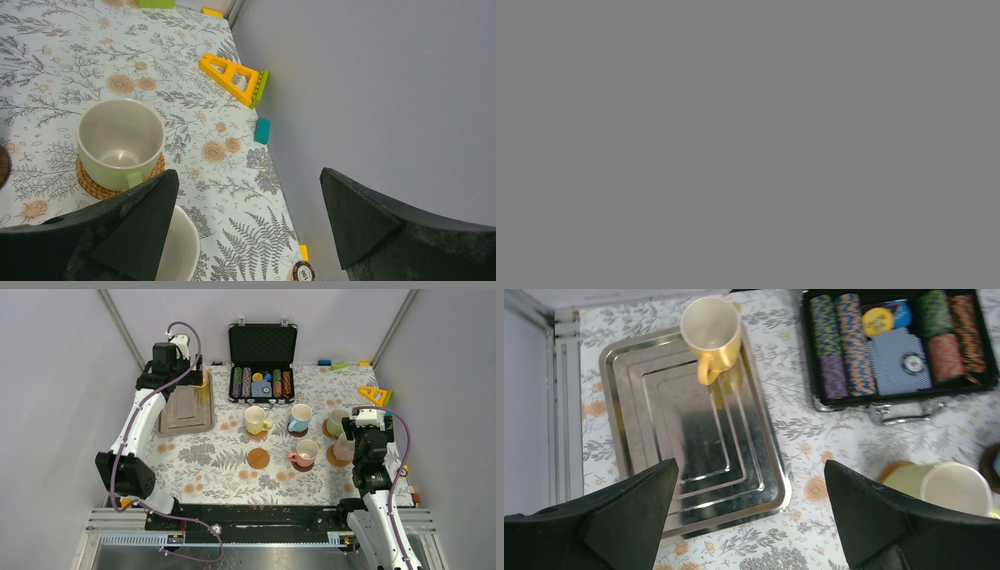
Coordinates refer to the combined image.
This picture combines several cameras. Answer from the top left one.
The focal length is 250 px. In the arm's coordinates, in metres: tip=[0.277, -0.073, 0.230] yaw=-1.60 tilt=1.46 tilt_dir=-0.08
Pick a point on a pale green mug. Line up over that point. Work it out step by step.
Pale green mug: at (119, 141)
Spot straight below the gripper: (171, 244)
Error right in the image ≈ -0.090 m
Error up in the image ≈ 0.105 m
Image right, in the arm's axes = (cos(yaw), sin(yaw)) = (cos(-1.60), sin(-1.60)) = (-0.029, -1.000)
Image up, in the arm's axes = (-sin(yaw), cos(yaw)) = (1.000, -0.029)
Move = error right × image right + error up × image up = -0.090 × (-0.029, -1.000) + 0.105 × (1.000, -0.029) = (0.108, 0.087) m
Goal = tip + move = (0.277, -0.073) + (0.108, 0.087) = (0.385, 0.014) m
Length of the move = √(0.108² + 0.087²) = 0.139 m
Already lined up (within 0.02 m)? 0.139 ≥ 0.02, so no
